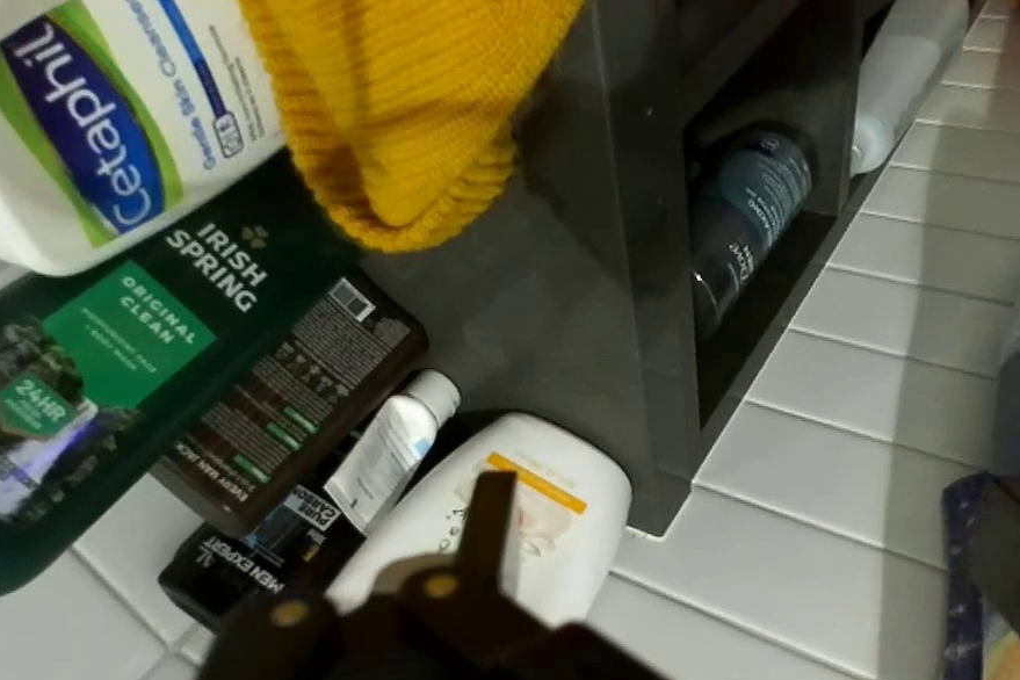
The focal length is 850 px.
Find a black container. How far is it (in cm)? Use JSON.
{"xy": [244, 570], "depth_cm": 41.5}
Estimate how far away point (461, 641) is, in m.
0.103
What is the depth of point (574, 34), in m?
0.290
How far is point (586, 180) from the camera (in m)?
0.334
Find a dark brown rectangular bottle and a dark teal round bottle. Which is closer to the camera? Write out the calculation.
Dark brown rectangular bottle: at (302, 402), depth ≈ 40.1 cm
Dark teal round bottle: at (754, 210), depth ≈ 55.4 cm
Comparison: 40.1 < 55.4
Closer to the camera: dark brown rectangular bottle
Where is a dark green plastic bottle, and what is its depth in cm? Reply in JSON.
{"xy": [70, 395], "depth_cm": 30.9}
